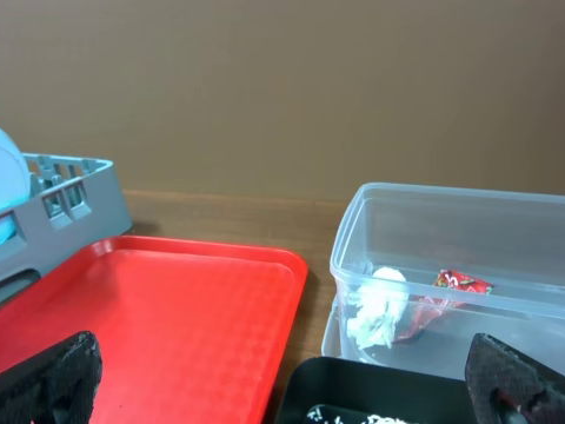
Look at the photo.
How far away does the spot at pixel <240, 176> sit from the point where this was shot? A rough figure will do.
Around 66 cm
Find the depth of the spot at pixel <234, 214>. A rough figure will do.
Around 60 cm
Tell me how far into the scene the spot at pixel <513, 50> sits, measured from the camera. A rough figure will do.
Around 48 cm
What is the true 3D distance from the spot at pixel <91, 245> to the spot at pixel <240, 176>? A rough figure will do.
Around 26 cm
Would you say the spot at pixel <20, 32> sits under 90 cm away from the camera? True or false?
True
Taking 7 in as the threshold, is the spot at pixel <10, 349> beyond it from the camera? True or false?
True
